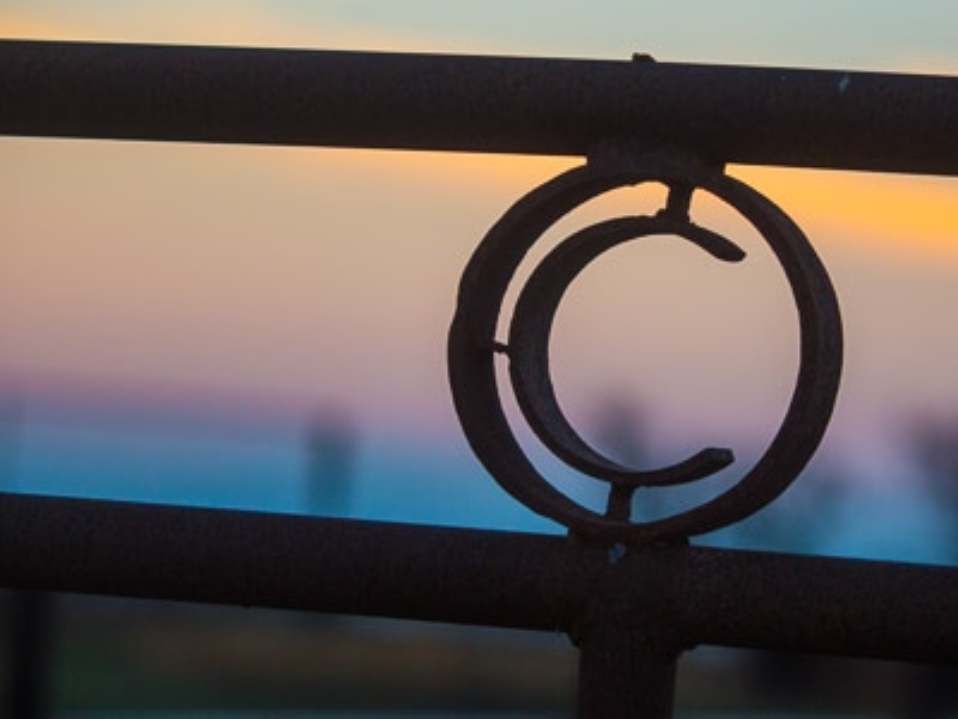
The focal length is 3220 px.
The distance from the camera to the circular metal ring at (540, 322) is 1.94 meters.
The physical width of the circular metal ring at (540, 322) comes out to 0.23 meters.
